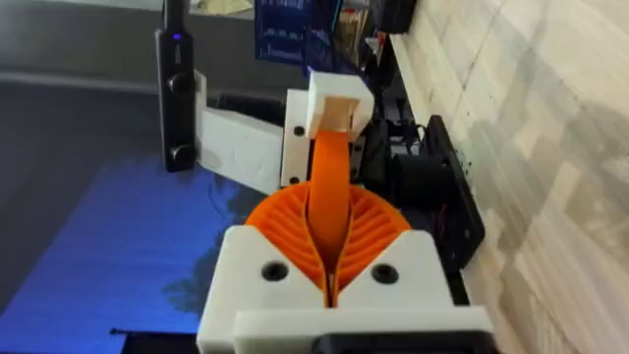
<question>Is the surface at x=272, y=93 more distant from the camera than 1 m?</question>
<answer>yes</answer>
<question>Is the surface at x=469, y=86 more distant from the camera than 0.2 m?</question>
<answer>yes</answer>
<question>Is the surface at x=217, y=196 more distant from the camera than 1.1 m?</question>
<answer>yes</answer>
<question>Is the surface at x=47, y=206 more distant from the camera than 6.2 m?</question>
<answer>no</answer>
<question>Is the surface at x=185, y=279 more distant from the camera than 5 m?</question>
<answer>no</answer>
